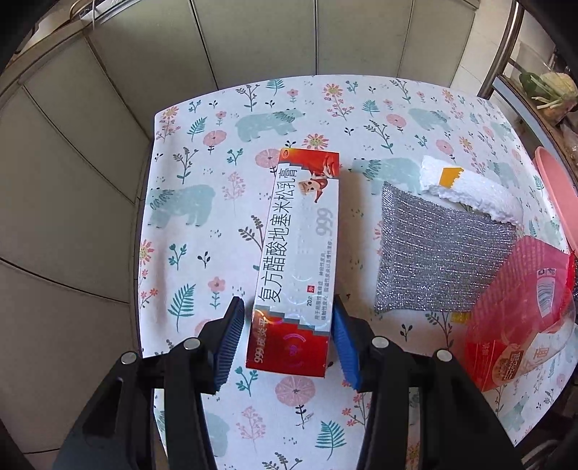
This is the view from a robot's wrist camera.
farther from viewpoint pixel 119,361 vs pixel 472,206	pixel 472,206
pixel 228,222 depth (from camera)	15.1 centimetres
camera depth of pixel 380,243	13.9 centimetres
